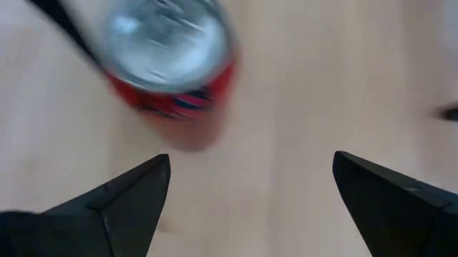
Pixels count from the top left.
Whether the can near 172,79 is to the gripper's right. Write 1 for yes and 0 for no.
0
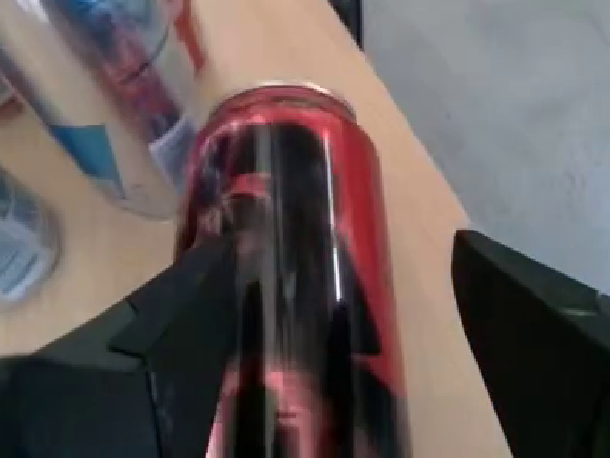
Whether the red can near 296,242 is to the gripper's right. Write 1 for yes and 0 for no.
0
